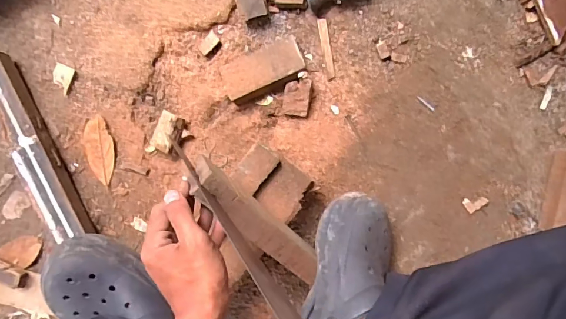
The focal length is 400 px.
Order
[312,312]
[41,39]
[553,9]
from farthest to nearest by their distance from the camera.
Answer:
[41,39], [553,9], [312,312]

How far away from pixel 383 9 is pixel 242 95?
238 mm

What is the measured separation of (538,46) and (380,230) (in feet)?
1.126

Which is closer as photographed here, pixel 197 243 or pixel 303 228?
pixel 197 243

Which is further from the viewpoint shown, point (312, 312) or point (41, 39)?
point (41, 39)

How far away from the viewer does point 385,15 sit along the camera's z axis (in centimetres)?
58.5

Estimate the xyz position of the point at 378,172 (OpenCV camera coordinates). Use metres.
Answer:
(0.142, 0.020, 0.602)

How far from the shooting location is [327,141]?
0.601 metres

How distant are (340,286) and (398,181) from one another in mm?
196

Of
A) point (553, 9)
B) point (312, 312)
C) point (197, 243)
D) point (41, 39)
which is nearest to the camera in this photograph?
point (197, 243)

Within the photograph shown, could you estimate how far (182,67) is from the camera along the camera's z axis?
0.620 m

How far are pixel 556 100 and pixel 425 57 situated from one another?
0.195 meters

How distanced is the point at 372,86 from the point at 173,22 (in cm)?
31.0

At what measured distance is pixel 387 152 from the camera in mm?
598

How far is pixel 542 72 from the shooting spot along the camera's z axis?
1.891 feet

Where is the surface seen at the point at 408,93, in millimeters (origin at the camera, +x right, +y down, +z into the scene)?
(183, -96, 593)

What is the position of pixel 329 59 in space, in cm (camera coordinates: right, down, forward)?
(6.9, -14.9, 60.0)

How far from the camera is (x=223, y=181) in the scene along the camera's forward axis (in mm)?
421

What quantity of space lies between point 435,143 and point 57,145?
567 mm

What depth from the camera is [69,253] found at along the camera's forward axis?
465mm

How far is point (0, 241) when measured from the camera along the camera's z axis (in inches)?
24.98

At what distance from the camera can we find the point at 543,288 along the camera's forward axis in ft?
1.196
